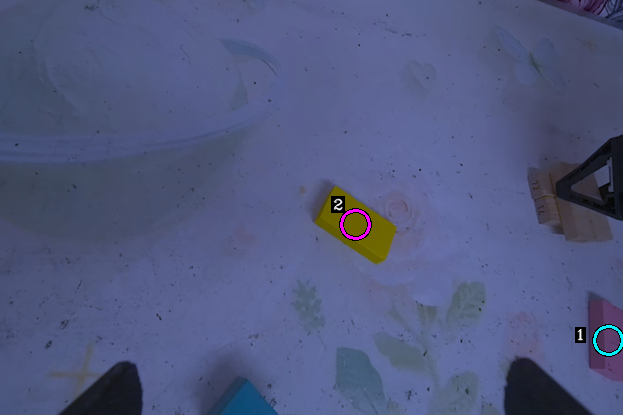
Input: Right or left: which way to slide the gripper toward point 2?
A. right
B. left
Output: A. right
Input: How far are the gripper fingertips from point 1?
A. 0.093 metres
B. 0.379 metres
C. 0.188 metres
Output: B. 0.379 metres
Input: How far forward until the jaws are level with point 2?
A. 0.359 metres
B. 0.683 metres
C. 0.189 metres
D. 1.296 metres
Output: C. 0.189 metres
